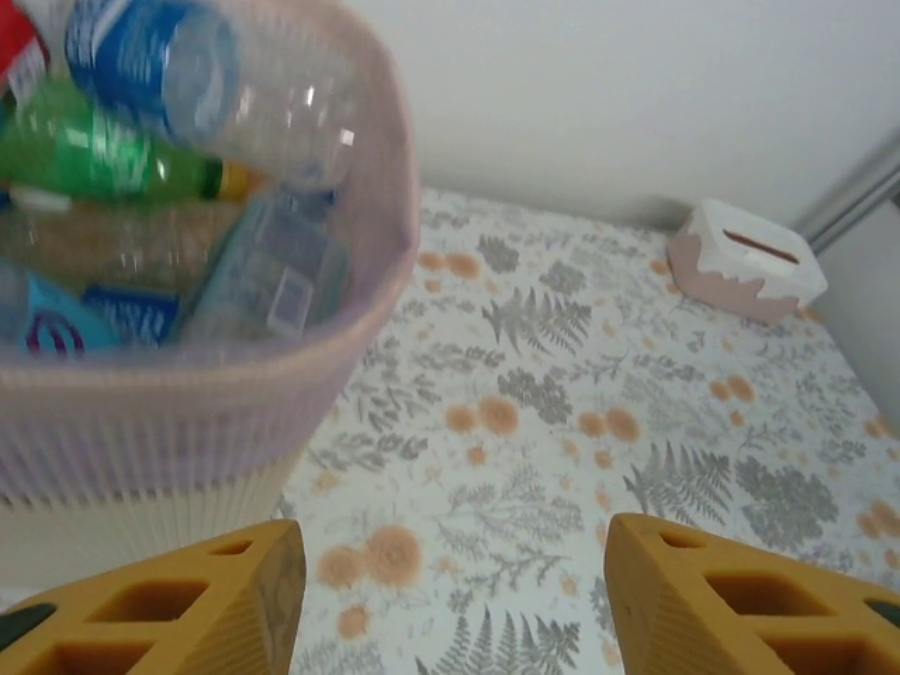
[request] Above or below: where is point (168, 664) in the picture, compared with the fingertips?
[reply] below
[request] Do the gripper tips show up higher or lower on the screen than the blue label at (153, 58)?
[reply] lower
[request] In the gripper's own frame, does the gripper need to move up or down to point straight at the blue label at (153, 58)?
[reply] up
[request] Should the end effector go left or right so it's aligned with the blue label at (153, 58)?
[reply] left
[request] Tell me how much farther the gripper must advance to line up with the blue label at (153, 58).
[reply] roughly 194 millimeters
